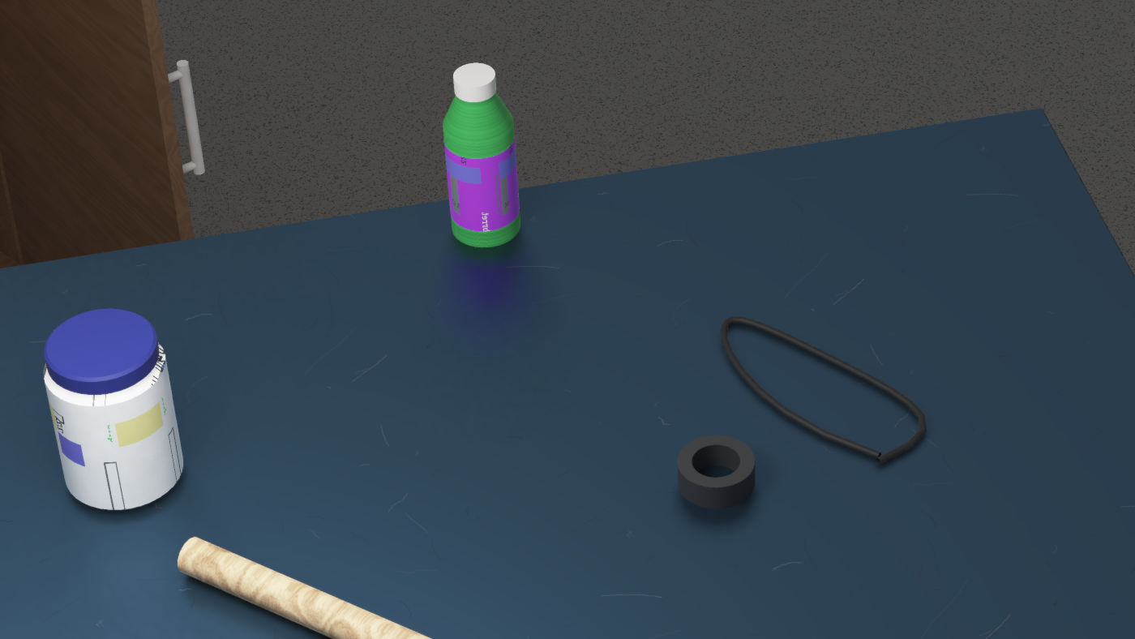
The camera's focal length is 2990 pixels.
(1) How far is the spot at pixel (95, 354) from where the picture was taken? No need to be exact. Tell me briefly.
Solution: The camera is 1.9 meters from the spot at pixel (95, 354).
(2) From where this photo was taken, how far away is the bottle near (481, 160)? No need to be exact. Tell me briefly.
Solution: I'd estimate 2.1 meters.
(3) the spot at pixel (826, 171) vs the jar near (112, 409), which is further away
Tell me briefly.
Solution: The spot at pixel (826, 171) is farther.
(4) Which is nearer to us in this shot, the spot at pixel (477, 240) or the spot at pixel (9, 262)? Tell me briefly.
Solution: Closer: the spot at pixel (477, 240)
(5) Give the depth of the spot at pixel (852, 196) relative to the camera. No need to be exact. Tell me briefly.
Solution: I'd say 2.2 meters.
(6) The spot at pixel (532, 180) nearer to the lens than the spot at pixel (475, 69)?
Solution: Nope.
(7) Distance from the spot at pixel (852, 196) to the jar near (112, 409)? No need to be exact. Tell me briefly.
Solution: Around 0.6 meters, point to point.
